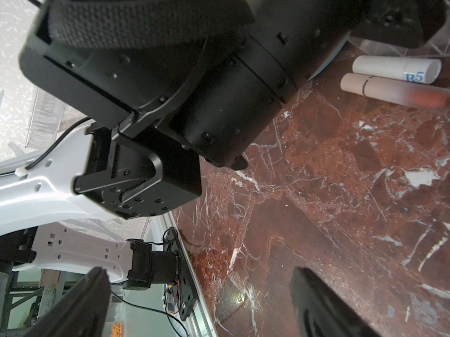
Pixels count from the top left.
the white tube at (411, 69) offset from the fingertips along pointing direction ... 5.7 inches
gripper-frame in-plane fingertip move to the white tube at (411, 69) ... right 7.2 inches, up 2.1 inches
